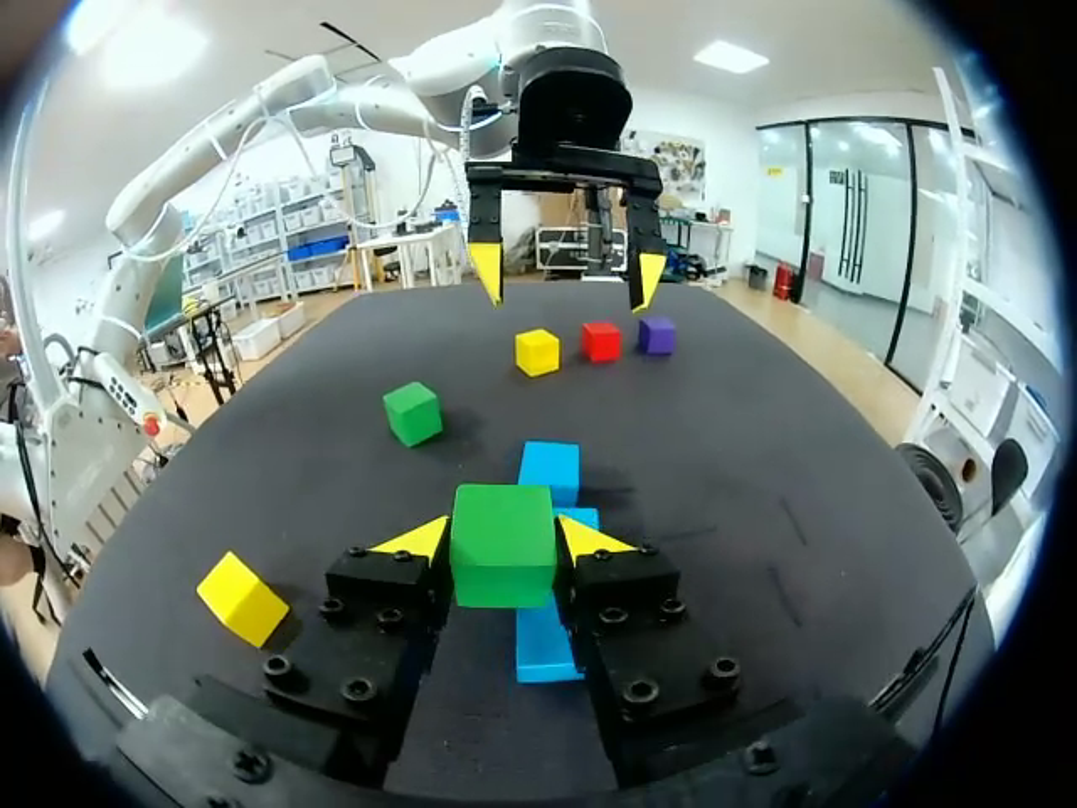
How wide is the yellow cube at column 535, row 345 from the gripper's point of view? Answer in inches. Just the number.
1.6
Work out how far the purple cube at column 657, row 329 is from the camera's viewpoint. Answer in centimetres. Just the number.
33.8
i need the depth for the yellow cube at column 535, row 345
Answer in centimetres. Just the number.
31.0
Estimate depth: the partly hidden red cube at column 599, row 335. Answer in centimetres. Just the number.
32.9
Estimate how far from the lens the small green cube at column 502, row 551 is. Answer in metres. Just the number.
0.088
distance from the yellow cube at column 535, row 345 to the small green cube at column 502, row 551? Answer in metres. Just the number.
0.237
